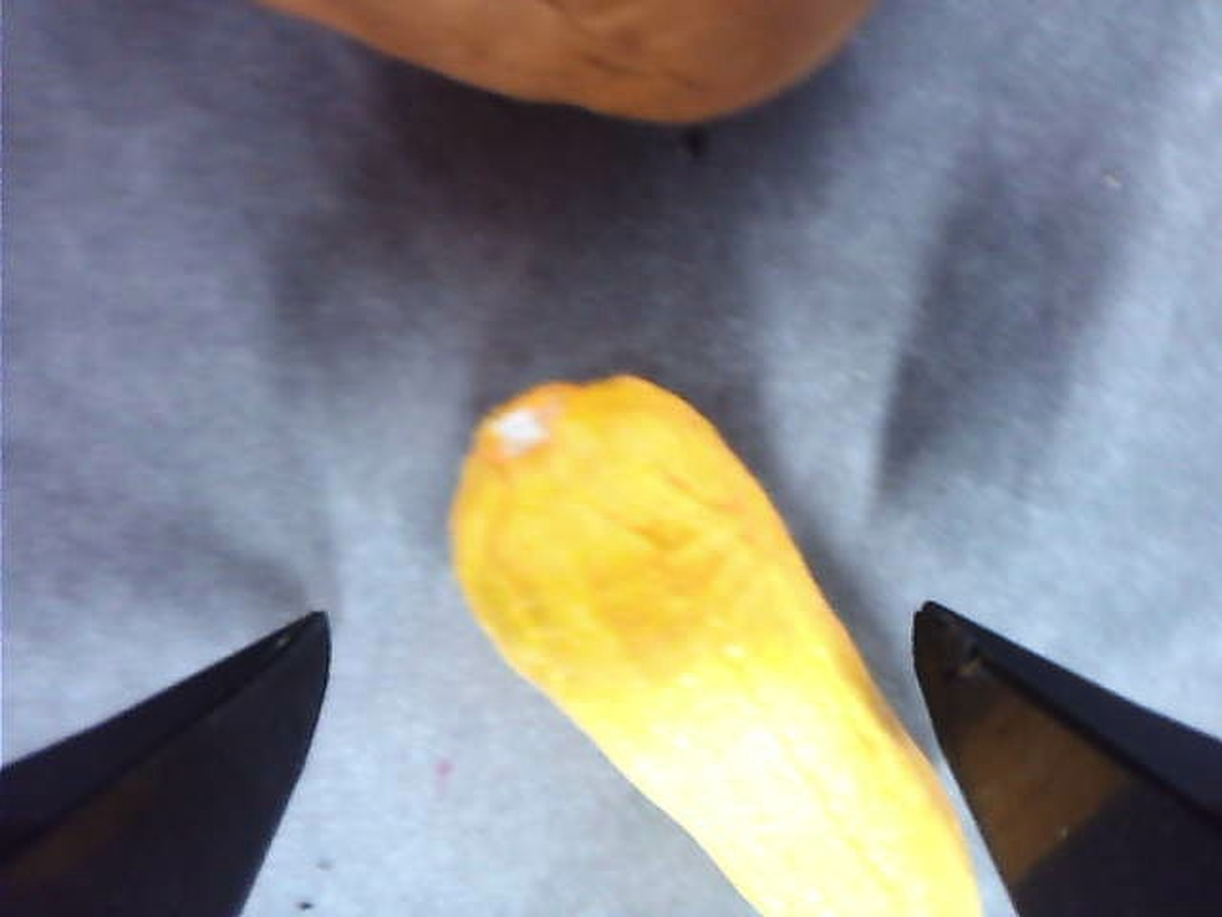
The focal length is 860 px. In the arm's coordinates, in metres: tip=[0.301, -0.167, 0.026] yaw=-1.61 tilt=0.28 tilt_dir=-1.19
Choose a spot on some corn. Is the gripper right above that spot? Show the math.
Corn: at (688, 648)
Spot straight below the gripper: (624, 635)
Gap right in the image ≈ 0.001 m
Gap up in the image ≈ 0.012 m
Image right, in the arm's axes = (cos(yaw), sin(yaw)) = (cos(-1.61), sin(-1.61)) = (-0.039, -0.999)
Image up, in the arm's axes = (-sin(yaw), cos(yaw)) = (0.999, -0.039)
Move = gap right × image right + gap up × image up = 0.001 × (-0.039, -0.999) + 0.012 × (0.999, -0.039) = (0.012, -0.001) m
Goal = tip + move = (0.301, -0.167) + (0.012, -0.001) = (0.313, -0.168) m
Length of the move = √(0.012² + (-0.001)²) = 0.012 m
Lined up (within 0.02 m)? 0.012 < 0.02, so yes
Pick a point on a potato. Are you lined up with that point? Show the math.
Potato: at (592, 48)
Spot straight below the gripper: (624, 635)
Gap right in the image ≈ -0.010 m
Gap up in the image ≈ 0.077 m
Image right, in the arm's axes = (cos(yaw), sin(yaw)) = (cos(-1.61), sin(-1.61)) = (-0.039, -0.999)
Image up, in the arm's axes = (-sin(yaw), cos(yaw)) = (0.999, -0.039)
Move = gap right × image right + gap up × image up = -0.010 × (-0.039, -0.999) + 0.077 × (0.999, -0.039) = (0.077, 0.007) m
Goal = tip + move = (0.301, -0.167) + (0.077, 0.007) = (0.378, -0.160) m
Length of the move = √(0.077² + 0.007²) = 0.077 m
Lined up (within 0.02 m)? 0.077 ≥ 0.02, so no
